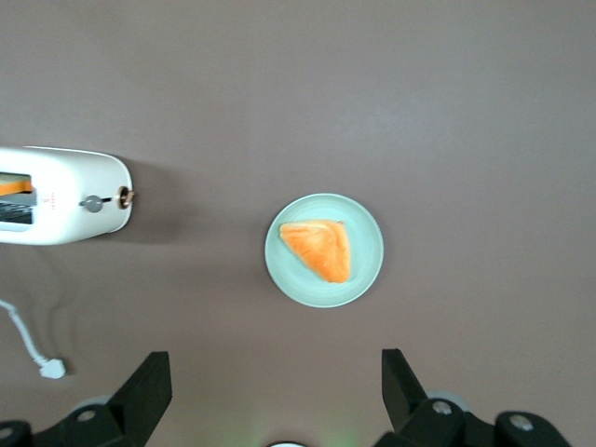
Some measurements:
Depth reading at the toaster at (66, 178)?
about 18.6 in
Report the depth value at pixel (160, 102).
about 23.8 in
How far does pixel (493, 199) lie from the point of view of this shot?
about 23.9 in
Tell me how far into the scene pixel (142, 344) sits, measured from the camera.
about 26.4 in
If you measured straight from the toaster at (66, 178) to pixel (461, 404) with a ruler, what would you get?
about 29.7 in
